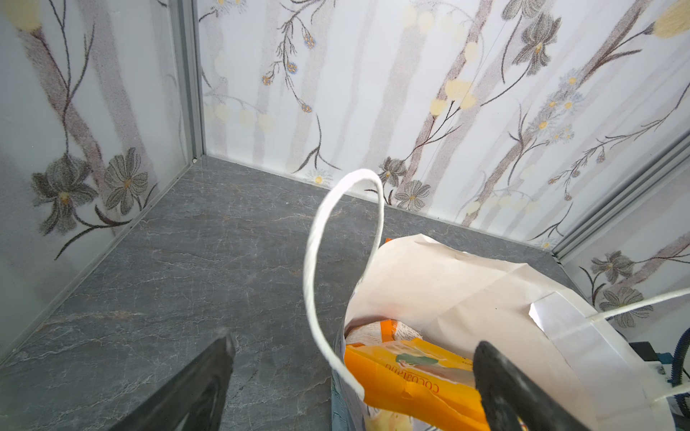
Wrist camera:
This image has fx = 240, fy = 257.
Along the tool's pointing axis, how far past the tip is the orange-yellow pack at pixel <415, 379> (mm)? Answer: 46
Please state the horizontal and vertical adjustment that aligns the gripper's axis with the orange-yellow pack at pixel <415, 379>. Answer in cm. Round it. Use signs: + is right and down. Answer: 5, 9
